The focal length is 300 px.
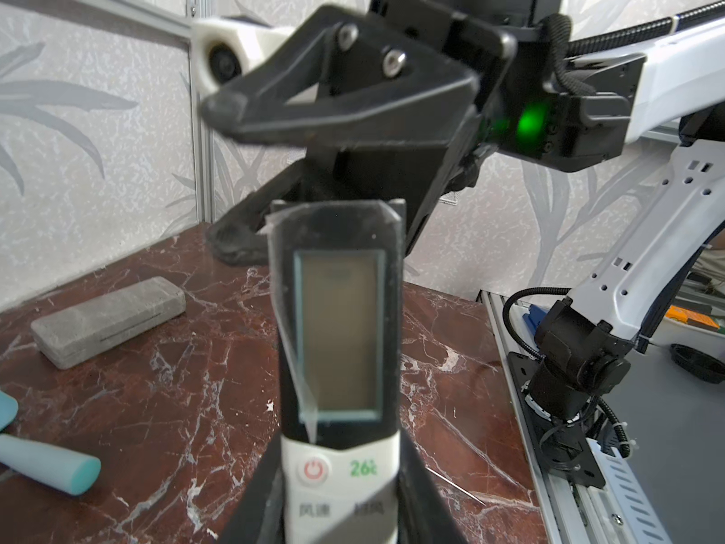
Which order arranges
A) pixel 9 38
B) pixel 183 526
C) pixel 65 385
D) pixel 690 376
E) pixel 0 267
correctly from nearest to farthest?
pixel 183 526, pixel 65 385, pixel 9 38, pixel 0 267, pixel 690 376

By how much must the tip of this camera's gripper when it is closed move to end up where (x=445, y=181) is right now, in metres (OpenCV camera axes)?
(0.042, -0.088, 0.041)

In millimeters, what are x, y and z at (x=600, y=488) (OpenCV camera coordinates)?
(267, 229, 361)

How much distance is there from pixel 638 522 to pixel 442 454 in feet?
0.68

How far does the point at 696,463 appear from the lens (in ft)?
1.40

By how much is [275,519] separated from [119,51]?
0.72 m

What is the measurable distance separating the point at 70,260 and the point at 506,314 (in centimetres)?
75.1

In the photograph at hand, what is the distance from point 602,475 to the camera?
1.238 ft

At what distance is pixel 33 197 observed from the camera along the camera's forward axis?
42.8 cm

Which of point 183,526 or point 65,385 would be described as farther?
point 65,385

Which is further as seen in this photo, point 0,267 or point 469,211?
point 469,211

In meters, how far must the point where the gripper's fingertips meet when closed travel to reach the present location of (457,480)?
0.31

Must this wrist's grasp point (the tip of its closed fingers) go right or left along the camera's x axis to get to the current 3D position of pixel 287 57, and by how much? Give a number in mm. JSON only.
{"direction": "left", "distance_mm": 17}

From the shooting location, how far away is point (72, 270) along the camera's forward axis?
0.50 m

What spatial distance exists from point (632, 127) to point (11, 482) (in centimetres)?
54.9

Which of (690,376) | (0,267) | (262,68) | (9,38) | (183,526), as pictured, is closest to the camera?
(262,68)

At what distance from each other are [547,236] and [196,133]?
2.696 feet

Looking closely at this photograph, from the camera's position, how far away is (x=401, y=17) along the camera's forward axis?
0.12 m

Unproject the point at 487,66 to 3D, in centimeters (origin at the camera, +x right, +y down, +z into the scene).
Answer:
(4.5, -6.9, 11.2)

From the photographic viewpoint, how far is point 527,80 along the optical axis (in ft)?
0.64

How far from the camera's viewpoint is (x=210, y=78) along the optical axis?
15.3 centimetres

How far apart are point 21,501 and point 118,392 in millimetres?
108

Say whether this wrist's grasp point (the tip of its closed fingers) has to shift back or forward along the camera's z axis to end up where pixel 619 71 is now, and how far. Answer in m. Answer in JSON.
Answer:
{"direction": "forward", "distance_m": 0.100}

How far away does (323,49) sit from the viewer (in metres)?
0.11

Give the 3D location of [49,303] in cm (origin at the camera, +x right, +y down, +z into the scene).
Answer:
(-45.6, 4.4, 41.6)

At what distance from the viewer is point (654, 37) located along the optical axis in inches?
9.00

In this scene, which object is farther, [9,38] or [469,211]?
[469,211]
